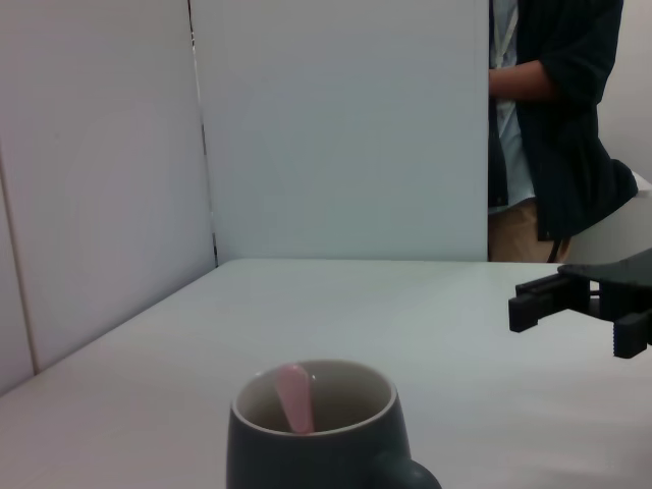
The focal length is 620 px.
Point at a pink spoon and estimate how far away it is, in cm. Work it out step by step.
Location: (292, 379)
Edges: (280, 400), (310, 397)
Span in the image = √((310 - 280)² + (400 - 397)²) = 30 px
True span ≈ 1.6 cm
Depth = focal length · true span / span in the image = 620 · 1.6 / 30 = 33.1 cm
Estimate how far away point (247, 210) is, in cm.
90.6
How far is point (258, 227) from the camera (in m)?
0.908
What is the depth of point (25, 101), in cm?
54.6
